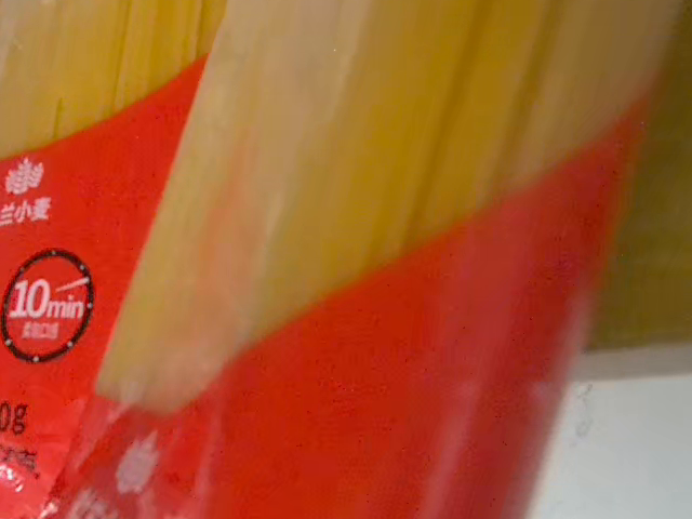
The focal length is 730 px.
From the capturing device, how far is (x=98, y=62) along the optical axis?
147 millimetres

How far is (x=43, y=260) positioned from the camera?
131 mm

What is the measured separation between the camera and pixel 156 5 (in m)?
0.146

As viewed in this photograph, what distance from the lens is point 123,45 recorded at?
0.478ft
